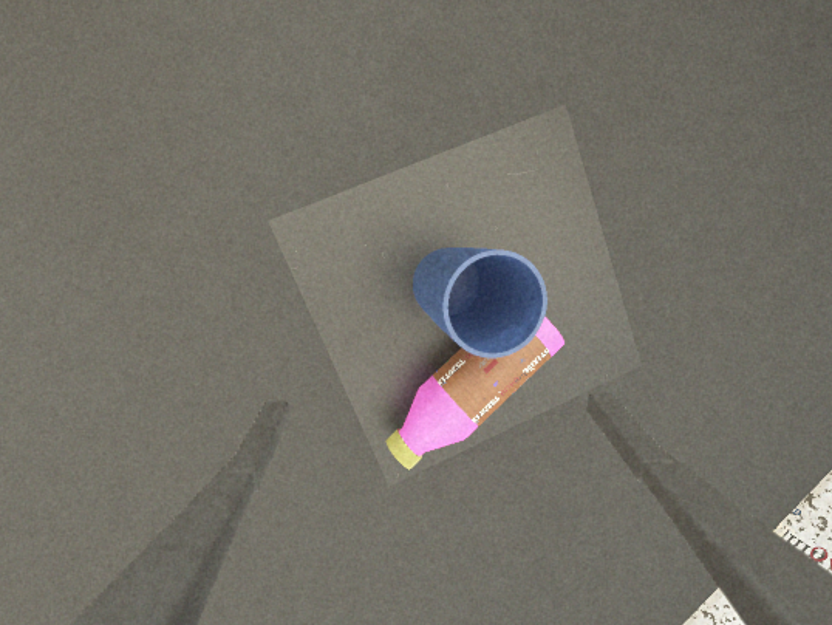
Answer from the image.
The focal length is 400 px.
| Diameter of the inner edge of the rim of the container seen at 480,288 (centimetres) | 6.0 |
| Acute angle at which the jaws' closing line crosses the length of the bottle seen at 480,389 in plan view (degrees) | 41 |
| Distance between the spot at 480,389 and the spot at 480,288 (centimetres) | 8.7 |
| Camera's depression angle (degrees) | 74 |
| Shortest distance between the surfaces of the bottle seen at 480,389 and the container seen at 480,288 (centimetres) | 1.0 |
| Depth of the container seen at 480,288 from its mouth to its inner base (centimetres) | 10.5 |
